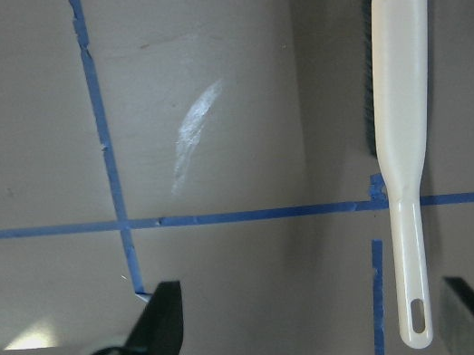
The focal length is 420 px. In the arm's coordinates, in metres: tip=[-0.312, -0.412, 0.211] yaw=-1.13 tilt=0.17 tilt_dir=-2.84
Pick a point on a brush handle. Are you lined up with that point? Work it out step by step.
Brush handle: pixel (398, 6)
Going straight down, the gripper lands at: (296, 135)
Offset right in the picture: about 0.070 m
Offset up in the picture: about 0.106 m
Picture right, in the arm's axes = (cos(yaw), sin(yaw)) = (cos(-1.13), sin(-1.13)) = (0.427, -0.904)
Picture up, in the arm's axes = (-sin(yaw), cos(yaw)) = (0.904, 0.427)
Move = offset right * picture right + offset up * picture up = 0.070 * (0.427, -0.904) + 0.106 * (0.904, 0.427) = (0.126, -0.018) m
Target = tip + move = (-0.312, -0.412) + (0.126, -0.018) = (-0.186, -0.430) m
Distance to move = sqrt(0.126^2 + (-0.018)^2) = 0.127 m
Lined up (within 0.02 m)? 0.127 >= 0.02, so no
